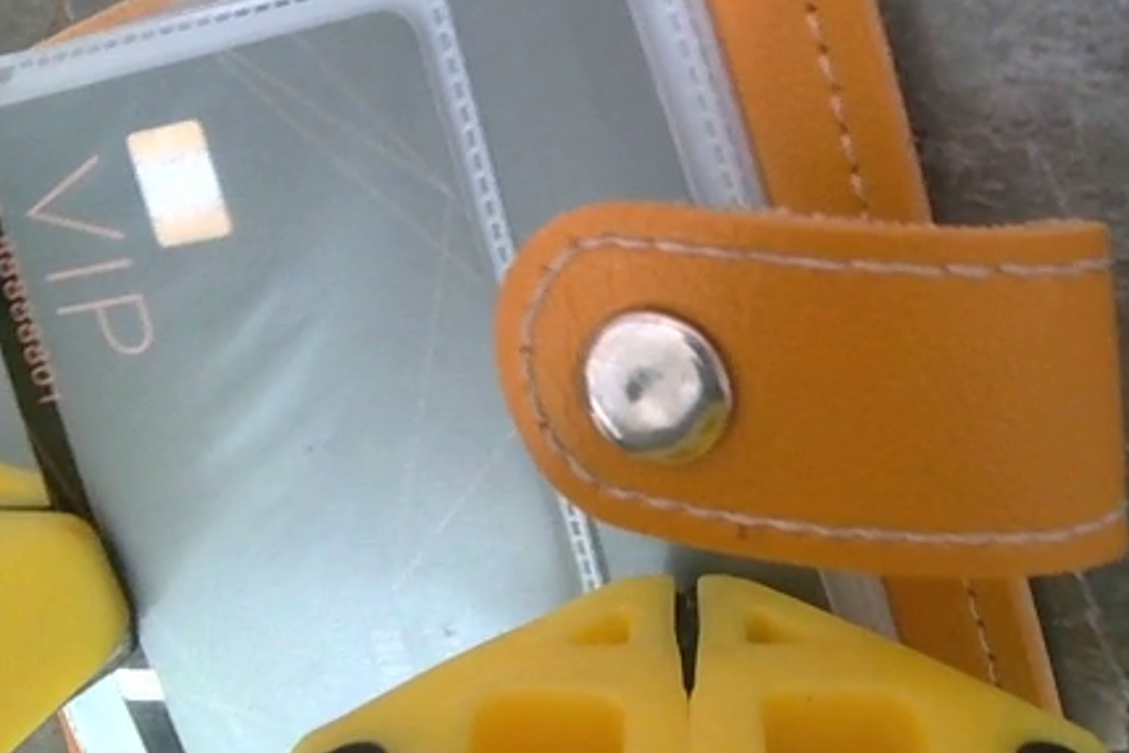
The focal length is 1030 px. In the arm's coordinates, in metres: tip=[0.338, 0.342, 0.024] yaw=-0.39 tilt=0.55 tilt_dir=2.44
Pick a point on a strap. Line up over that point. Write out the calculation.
Strap: pixel (925, 372)
Going straight down, the gripper lands at: (733, 590)
Gap right in the image ≈ 0.023 m
Gap up in the image ≈ 0.036 m
Image right, in the arm's axes = (cos(yaw), sin(yaw)) = (cos(-0.39), sin(-0.39)) = (0.925, -0.380)
Image up, in the arm's axes = (-sin(yaw), cos(yaw)) = (0.380, 0.925)
Move = gap right × image right + gap up × image up = 0.023 × (0.925, -0.380) + 0.036 × (0.380, 0.925) = (0.035, 0.025) m
Goal = tip + move = (0.338, 0.342) + (0.035, 0.025) = (0.373, 0.367) m
Distance to move = √(0.035² + 0.025²) = 0.043 m
Lined up before the move (within 0.02 m)? 0.043 ≥ 0.02, so no
